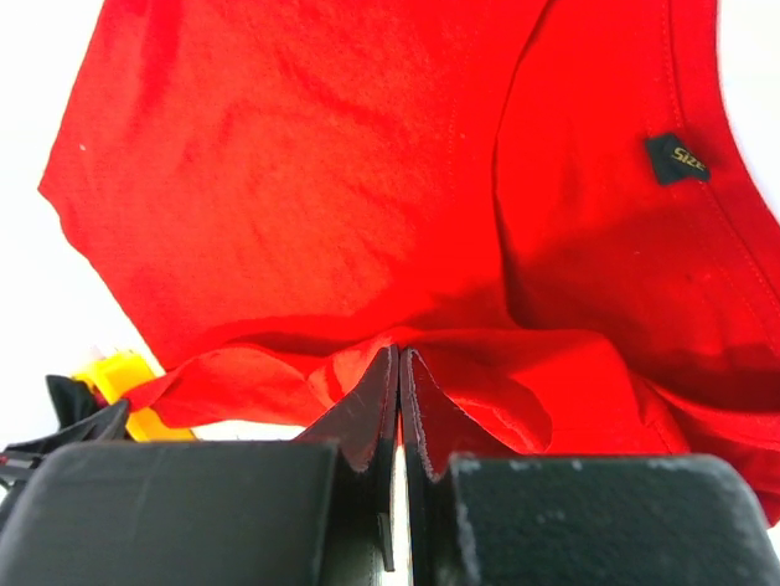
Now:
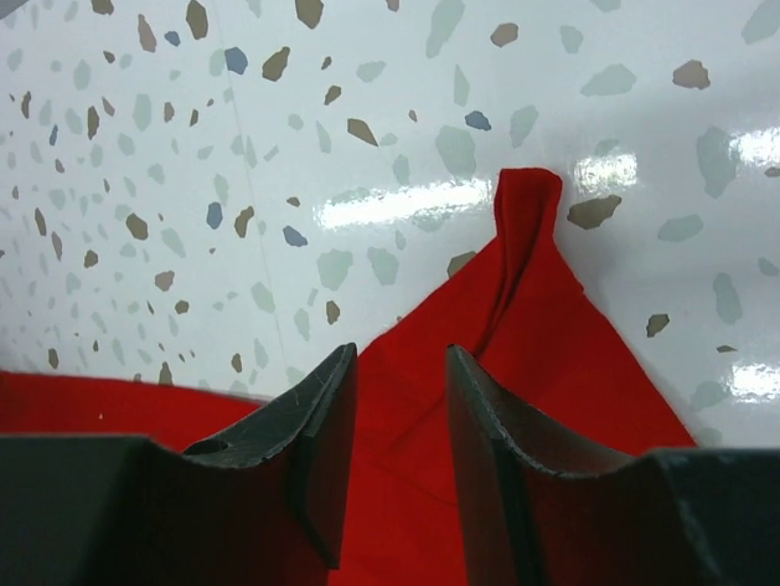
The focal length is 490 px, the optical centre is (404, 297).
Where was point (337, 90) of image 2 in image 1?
out of view
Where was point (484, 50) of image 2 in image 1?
out of view
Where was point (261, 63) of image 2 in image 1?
out of view
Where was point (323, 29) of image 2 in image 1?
out of view
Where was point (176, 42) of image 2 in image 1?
out of view
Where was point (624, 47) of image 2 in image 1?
out of view
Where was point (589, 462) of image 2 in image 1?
on the gripper
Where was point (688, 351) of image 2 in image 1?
out of view
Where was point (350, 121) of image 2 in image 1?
out of view
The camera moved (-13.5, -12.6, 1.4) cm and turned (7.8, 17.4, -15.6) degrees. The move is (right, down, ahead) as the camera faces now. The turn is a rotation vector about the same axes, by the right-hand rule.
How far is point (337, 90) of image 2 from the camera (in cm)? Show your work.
Same point in image 1: out of view, so can't triangulate
Depth ≈ 21.8 cm
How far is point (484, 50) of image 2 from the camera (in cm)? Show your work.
Same point in image 1: out of view, so can't triangulate
Depth ≈ 18.5 cm
